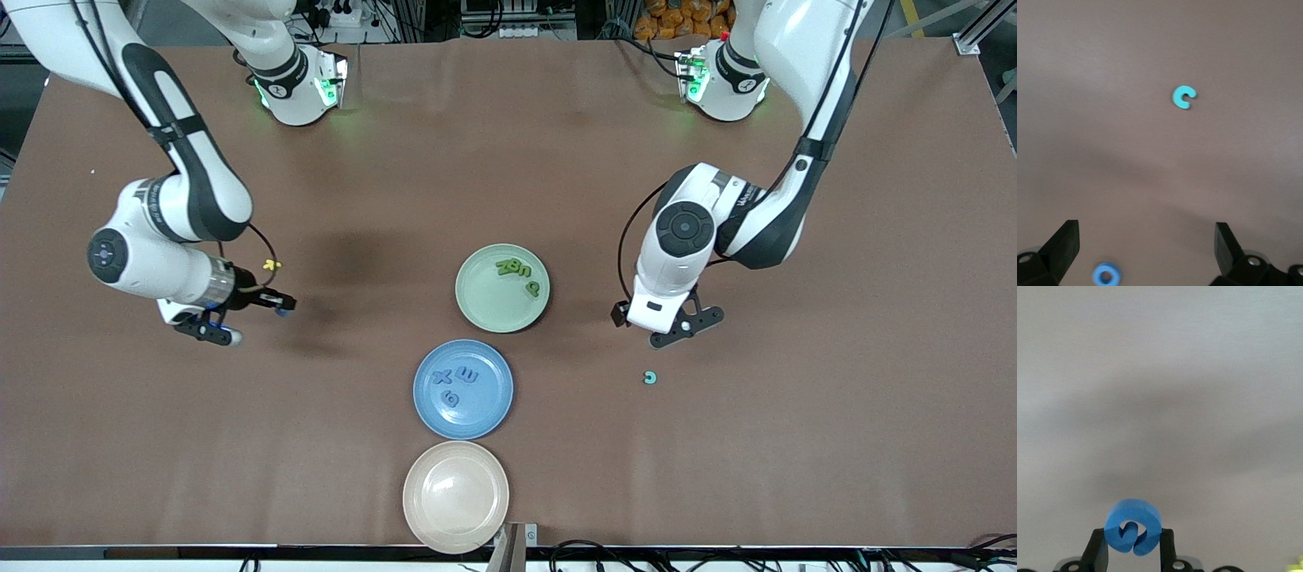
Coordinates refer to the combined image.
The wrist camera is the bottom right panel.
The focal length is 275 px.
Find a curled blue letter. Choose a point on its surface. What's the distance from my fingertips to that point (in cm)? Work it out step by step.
Where the fingertips would meet: at (1132, 542), depth ≈ 16.4 cm
Curled blue letter: at (1133, 525), depth ≈ 15.5 cm
Ahead = object depth − fingertip depth = 15.5 − 16.4 = -0.9 cm
Right of the fingertips ≈ 0.1 cm
Down from the fingertips ≈ -1.3 cm
Straight-line distance = √(ahead² + right² + down²) = √((-0.9)² + 0.1² + (-1.3)²) = 1.6 cm
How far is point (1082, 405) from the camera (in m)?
0.238
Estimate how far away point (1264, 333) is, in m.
0.198
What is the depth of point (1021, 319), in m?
0.224
